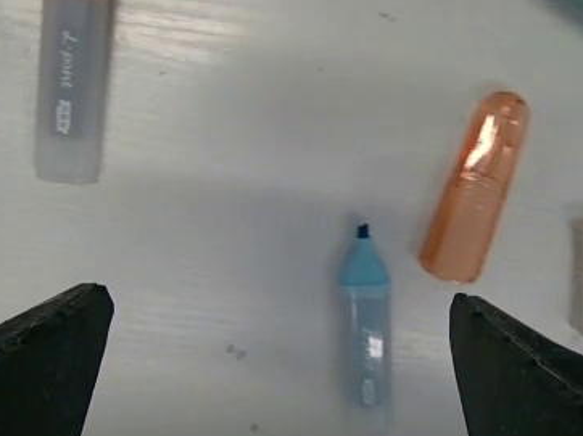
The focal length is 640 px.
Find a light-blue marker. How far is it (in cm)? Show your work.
Location: (366, 325)
Edge pixels: (364, 222), (364, 407)
Span in pixels = 407 - 222 = 185 px
True span ~ 8.7 cm
Distance = focal length * true span / span in pixels = 640 * 8.7 / 185 = 30.1 cm
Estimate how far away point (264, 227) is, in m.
0.277
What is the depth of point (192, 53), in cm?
25.6
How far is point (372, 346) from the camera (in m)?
0.286
